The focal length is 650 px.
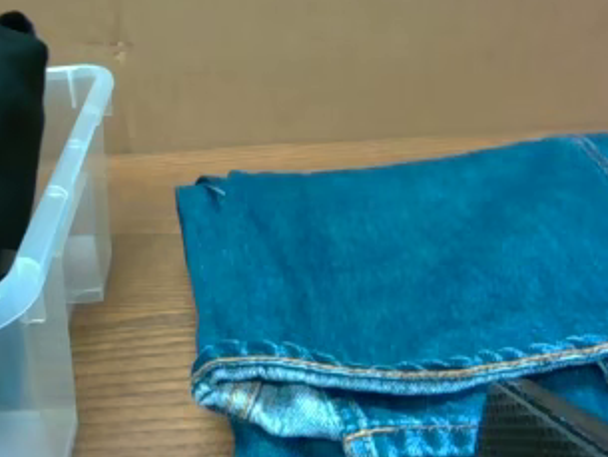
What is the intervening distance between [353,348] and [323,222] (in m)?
0.113

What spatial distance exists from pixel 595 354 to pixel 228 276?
6.20 inches

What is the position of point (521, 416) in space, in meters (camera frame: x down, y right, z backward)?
(0.025, 0.028, -0.095)

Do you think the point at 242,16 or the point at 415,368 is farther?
the point at 242,16

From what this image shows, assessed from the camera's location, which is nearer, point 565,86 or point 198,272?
point 198,272

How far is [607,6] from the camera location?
613 millimetres

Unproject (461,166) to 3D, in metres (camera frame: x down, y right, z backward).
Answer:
(-0.042, 0.102, -0.457)

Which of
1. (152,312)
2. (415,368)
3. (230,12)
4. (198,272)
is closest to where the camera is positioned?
(415,368)

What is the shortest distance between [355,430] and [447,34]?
44.0 centimetres

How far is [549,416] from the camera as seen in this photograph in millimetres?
89

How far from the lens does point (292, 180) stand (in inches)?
17.98

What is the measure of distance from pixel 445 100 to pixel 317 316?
378 millimetres

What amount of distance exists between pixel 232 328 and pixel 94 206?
144mm

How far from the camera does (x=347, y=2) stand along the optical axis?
0.583 meters

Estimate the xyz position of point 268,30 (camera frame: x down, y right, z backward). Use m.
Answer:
(-0.181, -0.033, -0.586)

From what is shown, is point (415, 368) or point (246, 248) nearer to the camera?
point (415, 368)

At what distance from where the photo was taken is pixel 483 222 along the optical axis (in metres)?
0.388

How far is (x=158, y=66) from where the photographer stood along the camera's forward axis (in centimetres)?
59.1

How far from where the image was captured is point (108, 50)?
0.577 metres

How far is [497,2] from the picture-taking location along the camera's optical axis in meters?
0.600

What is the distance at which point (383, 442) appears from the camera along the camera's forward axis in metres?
0.263

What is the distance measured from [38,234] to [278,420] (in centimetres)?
12.0

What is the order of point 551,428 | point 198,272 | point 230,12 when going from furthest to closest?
point 230,12 > point 198,272 > point 551,428
